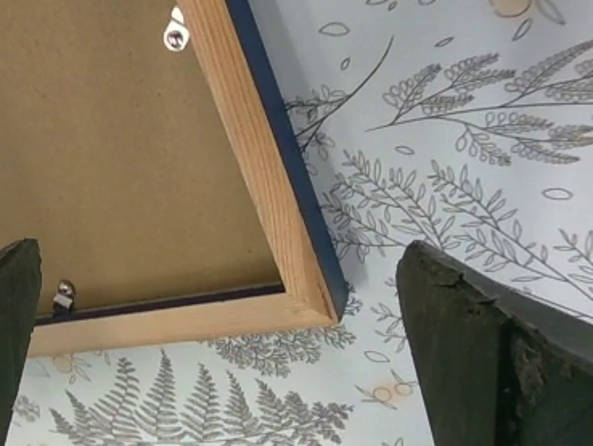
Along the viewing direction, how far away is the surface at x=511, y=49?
18.6 cm
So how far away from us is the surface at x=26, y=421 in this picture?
32.3 cm
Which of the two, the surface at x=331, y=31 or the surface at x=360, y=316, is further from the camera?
The surface at x=360, y=316
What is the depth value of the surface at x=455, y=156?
20.5 cm
